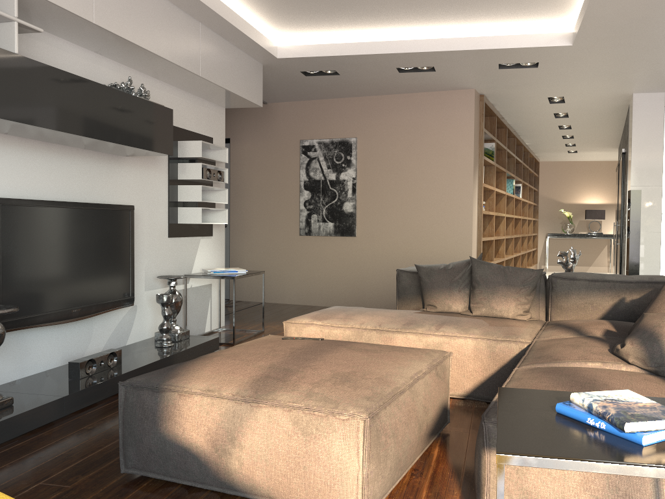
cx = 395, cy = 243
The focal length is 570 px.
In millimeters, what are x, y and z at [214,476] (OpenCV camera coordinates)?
(-644, 828, 2034)

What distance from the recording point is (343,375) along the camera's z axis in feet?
7.12

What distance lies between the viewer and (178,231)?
4.71 metres

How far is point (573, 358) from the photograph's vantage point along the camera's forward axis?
246 cm

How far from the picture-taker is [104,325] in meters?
3.87

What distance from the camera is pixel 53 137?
316 cm

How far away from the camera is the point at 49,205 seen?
320 cm

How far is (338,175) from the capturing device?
6805mm

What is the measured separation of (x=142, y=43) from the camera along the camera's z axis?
3.61 meters

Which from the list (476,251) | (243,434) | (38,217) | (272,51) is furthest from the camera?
(476,251)

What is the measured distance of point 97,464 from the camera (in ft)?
7.68

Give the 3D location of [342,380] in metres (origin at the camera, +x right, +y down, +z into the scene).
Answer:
(-0.20, 0.51, 2.12)

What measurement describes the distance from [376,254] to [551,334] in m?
3.73

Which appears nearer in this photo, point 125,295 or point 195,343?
point 125,295

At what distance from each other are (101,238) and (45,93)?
3.48ft

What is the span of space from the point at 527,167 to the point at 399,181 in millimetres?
4872

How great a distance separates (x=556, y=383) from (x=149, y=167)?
3501mm

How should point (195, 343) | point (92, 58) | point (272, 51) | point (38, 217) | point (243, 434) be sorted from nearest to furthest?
point (243, 434)
point (38, 217)
point (92, 58)
point (195, 343)
point (272, 51)

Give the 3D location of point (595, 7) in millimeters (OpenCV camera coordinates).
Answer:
(1368, -1615, 3905)

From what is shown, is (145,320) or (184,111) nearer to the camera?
(145,320)

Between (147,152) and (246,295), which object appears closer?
(147,152)

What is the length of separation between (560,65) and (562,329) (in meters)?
3.05

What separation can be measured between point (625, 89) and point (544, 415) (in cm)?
572
